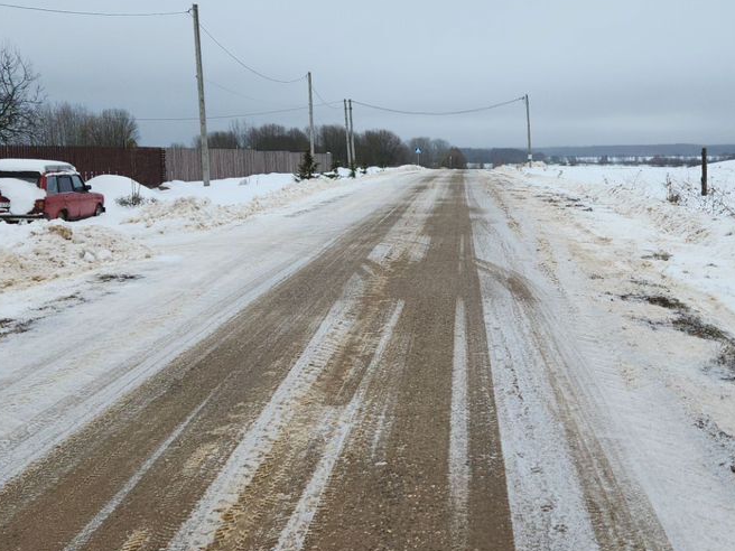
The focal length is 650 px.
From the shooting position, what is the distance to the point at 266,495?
3.22 m

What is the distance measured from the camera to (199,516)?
3.10m

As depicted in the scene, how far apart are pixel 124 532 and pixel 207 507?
325 mm

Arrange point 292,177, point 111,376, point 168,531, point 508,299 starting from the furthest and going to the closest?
point 292,177 > point 508,299 > point 111,376 > point 168,531

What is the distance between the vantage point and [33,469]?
12.2 ft

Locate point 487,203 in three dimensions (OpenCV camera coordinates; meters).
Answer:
(3.70, -2.19, 19.07)

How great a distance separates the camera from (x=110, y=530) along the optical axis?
3065 mm

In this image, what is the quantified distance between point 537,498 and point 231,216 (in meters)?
14.5

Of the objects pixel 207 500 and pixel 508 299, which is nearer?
pixel 207 500

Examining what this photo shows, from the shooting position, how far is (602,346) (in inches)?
201

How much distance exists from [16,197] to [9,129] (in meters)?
17.2

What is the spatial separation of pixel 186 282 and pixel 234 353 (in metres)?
3.08

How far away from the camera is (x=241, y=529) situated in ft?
9.75

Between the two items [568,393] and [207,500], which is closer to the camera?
[207,500]

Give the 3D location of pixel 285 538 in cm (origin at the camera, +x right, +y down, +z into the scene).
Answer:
(-30, 107, 288)

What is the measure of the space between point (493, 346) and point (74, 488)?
3.00 m

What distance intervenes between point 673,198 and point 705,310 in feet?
35.7

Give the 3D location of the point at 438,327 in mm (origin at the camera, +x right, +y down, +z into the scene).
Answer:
(678, 458, 5853)

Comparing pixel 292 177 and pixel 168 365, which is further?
pixel 292 177

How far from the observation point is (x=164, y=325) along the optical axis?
6.41 m

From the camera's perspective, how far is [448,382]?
452 centimetres

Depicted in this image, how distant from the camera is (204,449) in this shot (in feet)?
12.4

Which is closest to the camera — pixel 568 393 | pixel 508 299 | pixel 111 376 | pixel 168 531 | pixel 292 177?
pixel 168 531
